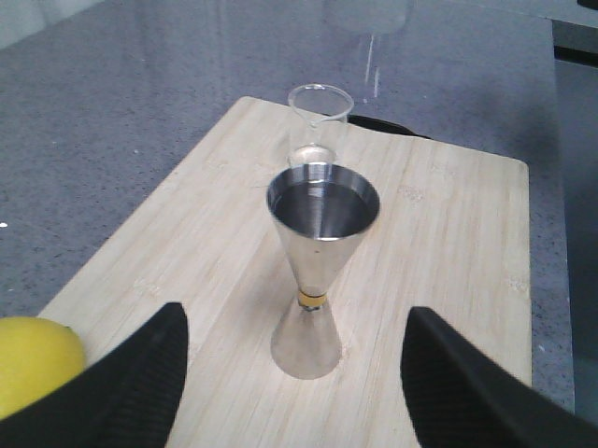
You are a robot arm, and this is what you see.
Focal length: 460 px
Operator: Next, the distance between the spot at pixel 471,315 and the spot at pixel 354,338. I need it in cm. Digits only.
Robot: 7.6
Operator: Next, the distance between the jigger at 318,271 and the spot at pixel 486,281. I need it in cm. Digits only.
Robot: 16.5
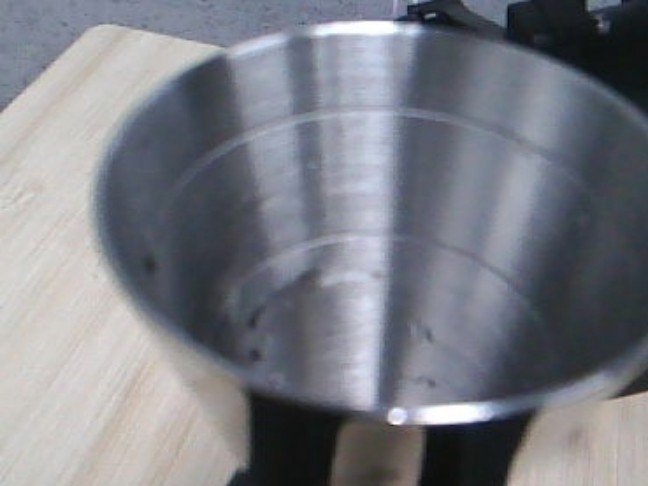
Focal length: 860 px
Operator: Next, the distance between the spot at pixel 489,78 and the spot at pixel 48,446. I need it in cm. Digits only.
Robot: 15.8
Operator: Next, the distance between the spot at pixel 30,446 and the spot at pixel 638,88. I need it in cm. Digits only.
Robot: 17.5
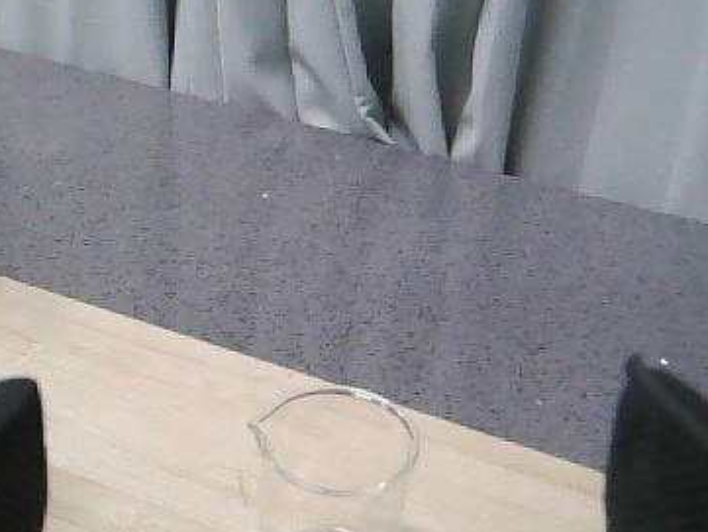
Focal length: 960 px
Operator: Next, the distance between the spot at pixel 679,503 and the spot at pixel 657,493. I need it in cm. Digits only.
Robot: 0.5
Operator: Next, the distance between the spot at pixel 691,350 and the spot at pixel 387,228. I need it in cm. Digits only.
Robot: 18.7
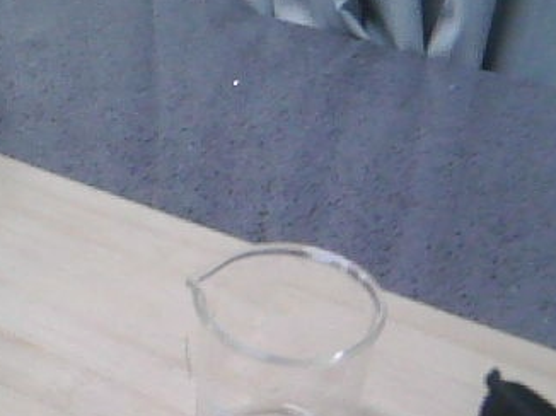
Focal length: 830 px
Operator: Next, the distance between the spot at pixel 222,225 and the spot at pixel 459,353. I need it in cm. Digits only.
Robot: 13.4
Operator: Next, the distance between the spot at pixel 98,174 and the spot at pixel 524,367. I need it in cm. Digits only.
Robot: 22.6
